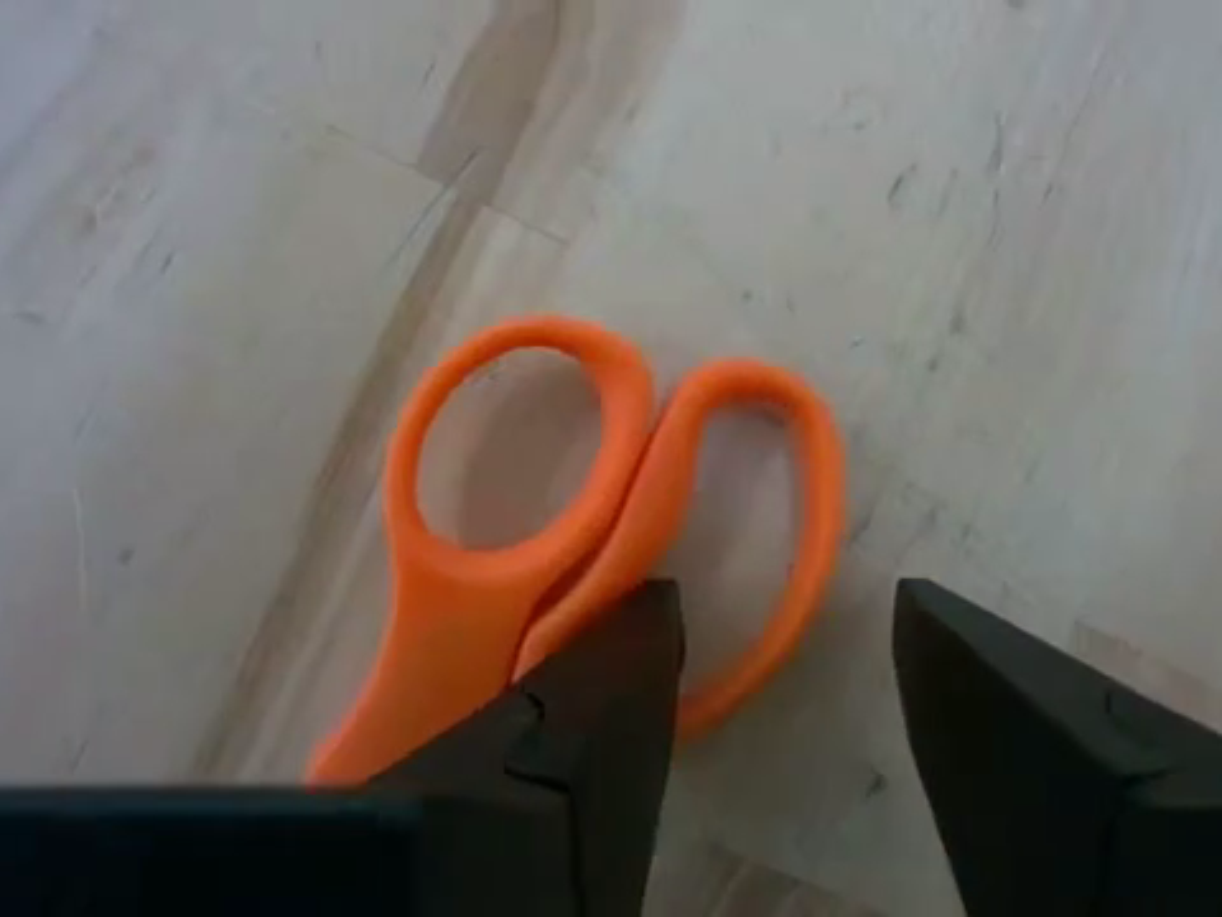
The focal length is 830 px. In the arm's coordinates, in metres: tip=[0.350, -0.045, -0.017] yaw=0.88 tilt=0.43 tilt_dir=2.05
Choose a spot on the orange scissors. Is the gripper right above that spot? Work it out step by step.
Orange scissors: pixel (594, 546)
Where the gripper would land: (791, 610)
Gap right in the picture ≈ -0.026 m
Gap up in the picture ≈ 0.010 m
Picture right, in the arm's axes = (cos(yaw), sin(yaw)) = (cos(0.88), sin(0.88)) = (0.637, 0.771)
Picture up, in the arm's axes = (-sin(yaw), cos(yaw)) = (-0.771, 0.637)
Move = gap right × picture right + gap up × picture up = -0.026 × (0.637, 0.771) + 0.010 × (-0.771, 0.637) = (-0.024, -0.014) m
New position = tip + move = (0.350, -0.045) + (-0.024, -0.014) = (0.326, -0.059) m
Length of the move = √((-0.024)² + (-0.014)²) = 0.028 m
Lined up (within 0.02 m)? 0.028 ≥ 0.02, so no
